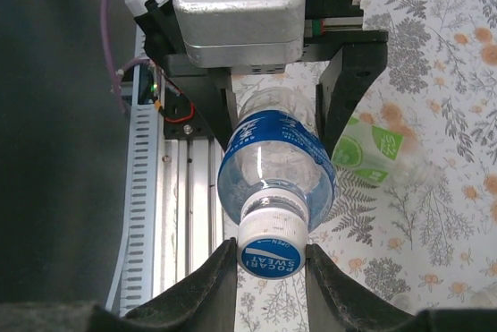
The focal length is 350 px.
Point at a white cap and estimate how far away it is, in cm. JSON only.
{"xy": [272, 233], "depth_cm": 13.7}
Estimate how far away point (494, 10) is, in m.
0.58
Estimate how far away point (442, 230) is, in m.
0.46
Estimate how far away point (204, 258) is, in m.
0.45
